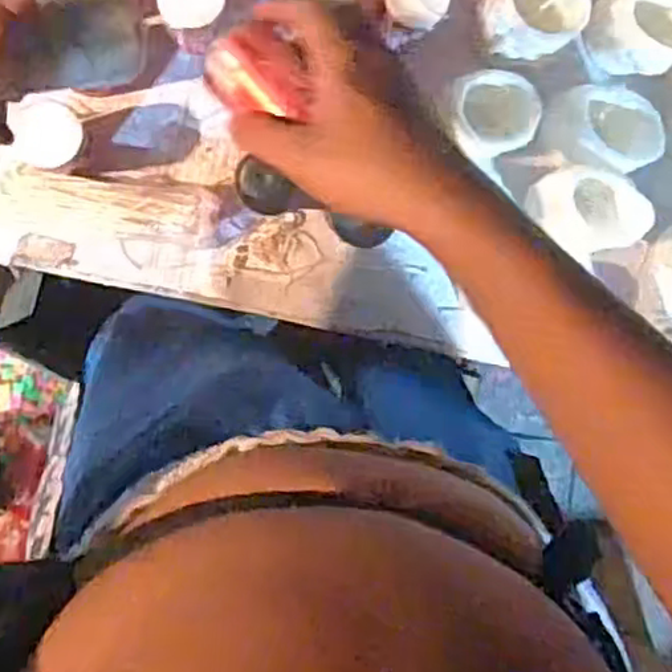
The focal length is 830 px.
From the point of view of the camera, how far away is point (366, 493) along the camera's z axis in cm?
48.1

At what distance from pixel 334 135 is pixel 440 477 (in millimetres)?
200

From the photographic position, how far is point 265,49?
0.437m

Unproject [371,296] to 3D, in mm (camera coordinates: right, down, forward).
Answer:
(29, -39, 711)

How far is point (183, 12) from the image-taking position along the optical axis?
0.588 m

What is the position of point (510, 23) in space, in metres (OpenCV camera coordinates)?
(0.139, -0.250, 0.631)

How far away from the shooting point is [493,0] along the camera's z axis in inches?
25.24

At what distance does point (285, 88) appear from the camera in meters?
0.431

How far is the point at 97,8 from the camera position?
0.388 m

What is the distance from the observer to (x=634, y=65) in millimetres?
687

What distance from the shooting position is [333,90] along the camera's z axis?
404mm

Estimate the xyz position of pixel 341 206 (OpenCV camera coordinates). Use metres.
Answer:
(0.002, -0.068, 0.416)

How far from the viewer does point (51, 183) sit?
0.652 m
